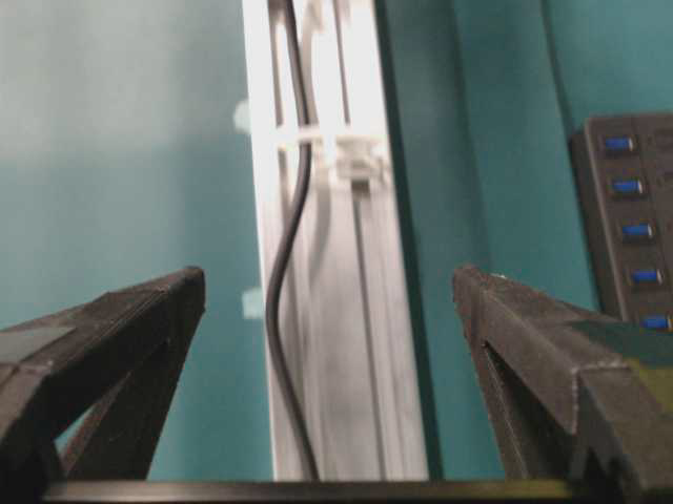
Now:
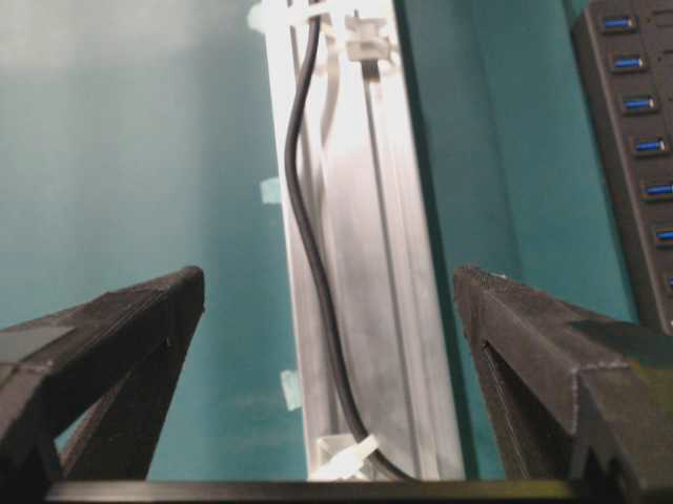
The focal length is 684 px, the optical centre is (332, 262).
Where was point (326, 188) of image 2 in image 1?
[311, 315]
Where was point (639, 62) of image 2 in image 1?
[639, 186]
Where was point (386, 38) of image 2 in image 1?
[378, 158]
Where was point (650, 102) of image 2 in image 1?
[649, 229]
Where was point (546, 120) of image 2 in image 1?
[540, 236]
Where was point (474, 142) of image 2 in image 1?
[466, 258]
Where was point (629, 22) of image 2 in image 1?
[629, 141]
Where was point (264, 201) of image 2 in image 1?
[245, 316]
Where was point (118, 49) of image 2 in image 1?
[95, 144]
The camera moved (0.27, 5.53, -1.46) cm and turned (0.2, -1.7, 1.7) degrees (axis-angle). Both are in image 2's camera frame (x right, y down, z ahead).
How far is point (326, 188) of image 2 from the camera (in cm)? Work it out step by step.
Match in image 1: (311, 315)
Lens distortion: small
Corrected for the turn = (311, 315) rotated by (-0.2, 1.7, -1.7) degrees = (333, 318)
Shift in y = 318 - 188 = 130 px
Pixels from centre = 318 - 262 = 56 px
Depth = (focal length × move down - pixels from centre × move ahead) / shift = (684 × 5.53 - 56 × (-1.46)) / 130 = (3782.52 - (-81.76)) / 130 = 3864.28 / 130 = 29.7 cm
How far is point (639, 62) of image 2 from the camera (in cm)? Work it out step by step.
Match in image 1: (639, 186)
Lens distortion: small
Corrected for the turn = (639, 186) rotated by (-0.2, 1.7, -1.7) degrees = (661, 178)
Shift in y = 178 - 62 = 116 px
Pixels from centre = 178 - 262 = -84 px
Depth = (focal length × move down - pixels from centre × move ahead) / shift = (684 × 5.53 - (-84) × (-1.46)) / 116 = (3782.52 - 122.64) / 116 = 3659.88 / 116 = 31.6 cm
